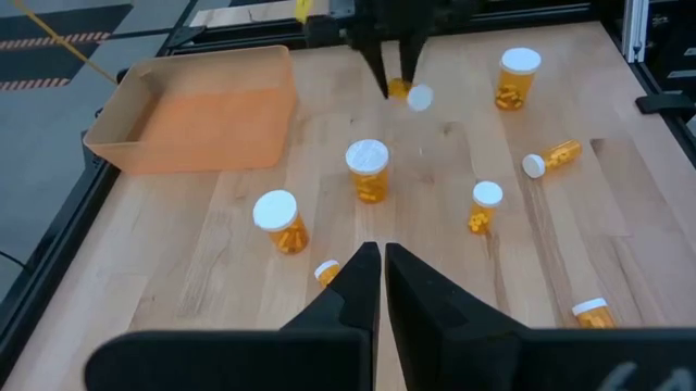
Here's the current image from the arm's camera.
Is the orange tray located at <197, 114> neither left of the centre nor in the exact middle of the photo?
No
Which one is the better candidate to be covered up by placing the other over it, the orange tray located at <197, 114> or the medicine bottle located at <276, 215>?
The medicine bottle
